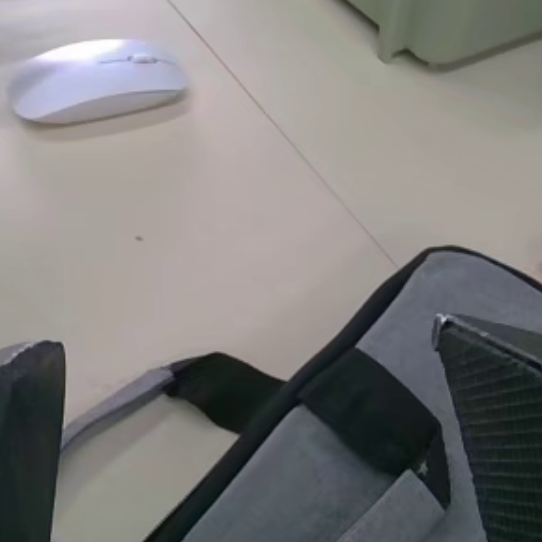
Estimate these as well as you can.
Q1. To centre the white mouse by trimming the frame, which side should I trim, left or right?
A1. right

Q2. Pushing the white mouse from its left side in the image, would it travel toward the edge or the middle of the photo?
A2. the middle

